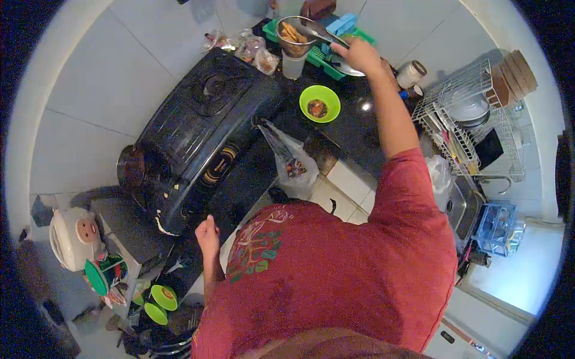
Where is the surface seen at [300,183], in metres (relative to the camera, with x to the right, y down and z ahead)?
(0.045, 0.024, 0.732)

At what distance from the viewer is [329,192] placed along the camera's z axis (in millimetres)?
1568

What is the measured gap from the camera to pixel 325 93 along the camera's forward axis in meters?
0.669

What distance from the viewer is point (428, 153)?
69.7 centimetres

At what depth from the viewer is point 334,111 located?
2.218 feet

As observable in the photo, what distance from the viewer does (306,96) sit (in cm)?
67.3

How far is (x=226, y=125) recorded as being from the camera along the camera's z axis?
587 millimetres

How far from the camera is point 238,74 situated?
608 millimetres

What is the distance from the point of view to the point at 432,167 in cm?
64.7

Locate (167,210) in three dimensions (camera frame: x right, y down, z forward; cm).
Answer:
(-43.5, 12.0, 54.6)

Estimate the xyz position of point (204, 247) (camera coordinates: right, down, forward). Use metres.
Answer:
(-0.230, 0.191, 0.440)

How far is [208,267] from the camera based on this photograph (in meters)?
0.424
